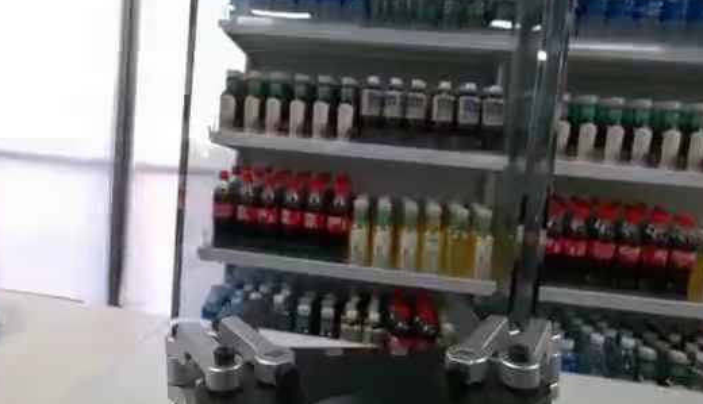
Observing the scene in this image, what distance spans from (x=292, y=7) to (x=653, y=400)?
1302 mm

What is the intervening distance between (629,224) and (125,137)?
197.1 centimetres

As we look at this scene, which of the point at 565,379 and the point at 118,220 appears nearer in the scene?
the point at 565,379

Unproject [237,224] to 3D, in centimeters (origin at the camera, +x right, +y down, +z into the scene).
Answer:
(-35.2, 7.0, 135.7)

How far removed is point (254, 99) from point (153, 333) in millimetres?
925

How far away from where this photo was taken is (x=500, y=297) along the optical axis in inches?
50.04

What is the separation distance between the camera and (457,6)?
4.384 ft

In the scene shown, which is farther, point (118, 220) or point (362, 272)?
point (118, 220)

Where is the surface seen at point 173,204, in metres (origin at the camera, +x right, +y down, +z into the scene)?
(-0.812, 0.012, 1.999)

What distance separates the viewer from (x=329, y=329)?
1.339 meters

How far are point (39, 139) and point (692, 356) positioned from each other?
2.625 meters

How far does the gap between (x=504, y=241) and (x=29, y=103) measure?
7.023 ft

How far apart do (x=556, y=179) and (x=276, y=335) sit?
1.243 meters

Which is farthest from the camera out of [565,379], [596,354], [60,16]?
[60,16]

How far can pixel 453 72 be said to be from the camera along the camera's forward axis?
153.9 centimetres

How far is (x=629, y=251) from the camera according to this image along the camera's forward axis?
1290mm

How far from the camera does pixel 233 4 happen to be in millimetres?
1383

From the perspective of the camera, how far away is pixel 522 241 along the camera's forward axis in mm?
1197

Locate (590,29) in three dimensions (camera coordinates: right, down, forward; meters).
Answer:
(0.705, -0.512, 1.339)

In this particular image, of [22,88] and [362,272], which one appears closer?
[362,272]

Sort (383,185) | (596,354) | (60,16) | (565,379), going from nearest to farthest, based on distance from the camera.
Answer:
(565,379), (596,354), (383,185), (60,16)

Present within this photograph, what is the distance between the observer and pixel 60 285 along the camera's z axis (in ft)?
6.704

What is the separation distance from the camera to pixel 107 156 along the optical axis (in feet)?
6.551
